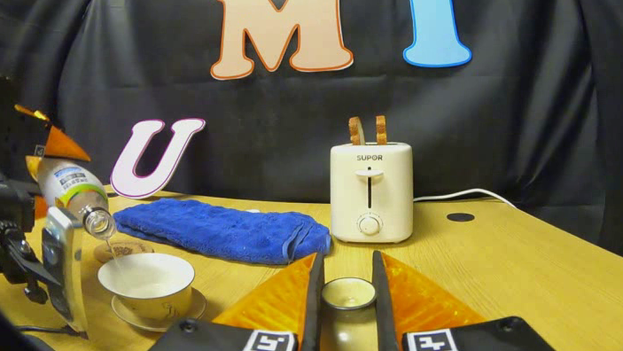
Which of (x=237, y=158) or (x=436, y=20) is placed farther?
(x=237, y=158)

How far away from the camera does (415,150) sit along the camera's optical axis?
2.056 feet

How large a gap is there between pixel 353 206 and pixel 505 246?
0.247 meters

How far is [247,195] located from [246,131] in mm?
210

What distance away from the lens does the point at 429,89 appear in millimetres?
589

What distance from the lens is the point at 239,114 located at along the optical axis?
2.409ft

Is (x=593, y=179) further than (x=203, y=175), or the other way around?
(x=203, y=175)

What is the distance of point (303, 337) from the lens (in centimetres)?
7.9

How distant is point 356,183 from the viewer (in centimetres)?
41.8

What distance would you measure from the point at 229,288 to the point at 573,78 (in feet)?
2.673

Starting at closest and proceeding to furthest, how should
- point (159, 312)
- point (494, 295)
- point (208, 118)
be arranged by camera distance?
1. point (159, 312)
2. point (494, 295)
3. point (208, 118)

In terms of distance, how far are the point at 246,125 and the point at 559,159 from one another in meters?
0.801

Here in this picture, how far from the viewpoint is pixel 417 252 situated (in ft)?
1.265

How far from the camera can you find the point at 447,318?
80mm

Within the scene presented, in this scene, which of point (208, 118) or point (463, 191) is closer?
point (463, 191)

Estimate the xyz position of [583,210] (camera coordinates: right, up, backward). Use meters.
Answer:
(0.632, -0.135, -0.444)

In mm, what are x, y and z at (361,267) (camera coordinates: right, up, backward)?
(63, -144, -367)

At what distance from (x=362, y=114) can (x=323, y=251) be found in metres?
0.406

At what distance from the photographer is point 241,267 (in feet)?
1.221

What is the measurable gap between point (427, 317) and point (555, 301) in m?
0.238

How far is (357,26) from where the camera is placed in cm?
59.8

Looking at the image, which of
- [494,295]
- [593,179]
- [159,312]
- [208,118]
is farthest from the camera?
[208,118]

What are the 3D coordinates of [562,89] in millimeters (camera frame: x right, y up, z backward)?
(573, 199, -435)
